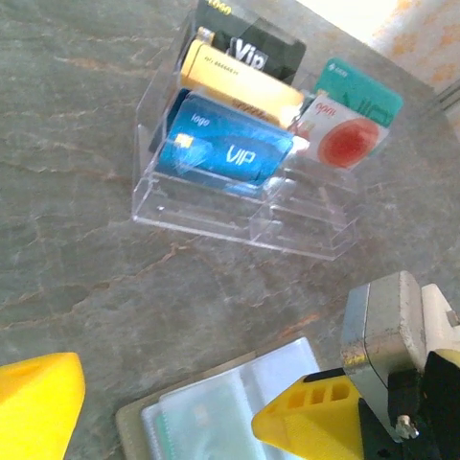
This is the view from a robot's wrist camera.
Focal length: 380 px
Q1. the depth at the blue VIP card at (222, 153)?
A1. 26.2cm from the camera.

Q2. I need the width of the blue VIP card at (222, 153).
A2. Looks like 4.8cm.

